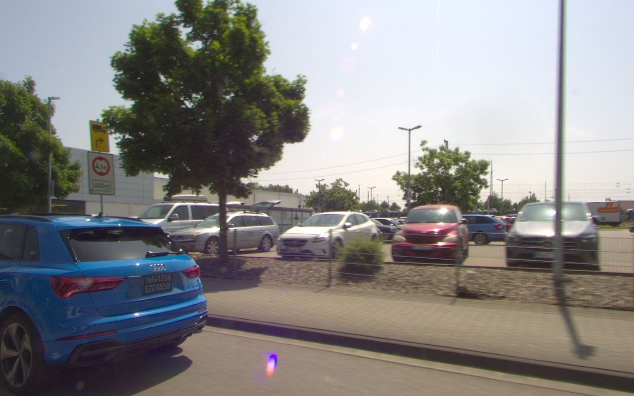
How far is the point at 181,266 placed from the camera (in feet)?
12.2

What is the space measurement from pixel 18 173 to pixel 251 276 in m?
11.8

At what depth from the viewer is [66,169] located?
1906 cm

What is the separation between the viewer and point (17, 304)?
145 inches

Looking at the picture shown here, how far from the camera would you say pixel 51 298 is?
3.43 m

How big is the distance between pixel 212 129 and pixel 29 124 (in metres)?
10.6

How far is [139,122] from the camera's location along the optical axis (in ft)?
35.3

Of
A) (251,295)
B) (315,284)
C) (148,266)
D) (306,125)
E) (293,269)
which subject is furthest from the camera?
(306,125)

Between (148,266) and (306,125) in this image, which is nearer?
(148,266)

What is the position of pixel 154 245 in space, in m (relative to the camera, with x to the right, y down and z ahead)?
(-1.66, 0.47, 4.33)

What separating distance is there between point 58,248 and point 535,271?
323 inches

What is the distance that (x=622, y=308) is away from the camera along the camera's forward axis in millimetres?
6450

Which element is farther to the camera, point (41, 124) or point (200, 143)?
point (41, 124)

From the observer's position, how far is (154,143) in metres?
11.6

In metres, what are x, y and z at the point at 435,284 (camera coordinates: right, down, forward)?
(2.26, 1.60, 8.23)

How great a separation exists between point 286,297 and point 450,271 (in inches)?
135

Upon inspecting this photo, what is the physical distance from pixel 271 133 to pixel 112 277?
8.03 meters

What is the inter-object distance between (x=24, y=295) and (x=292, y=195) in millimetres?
73232

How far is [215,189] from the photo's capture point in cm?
1263

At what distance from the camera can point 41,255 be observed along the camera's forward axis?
431cm

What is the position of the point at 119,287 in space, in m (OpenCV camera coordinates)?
(-1.54, 0.67, 3.28)

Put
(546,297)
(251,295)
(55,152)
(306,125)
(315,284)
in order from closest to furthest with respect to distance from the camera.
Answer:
(546,297)
(251,295)
(315,284)
(306,125)
(55,152)
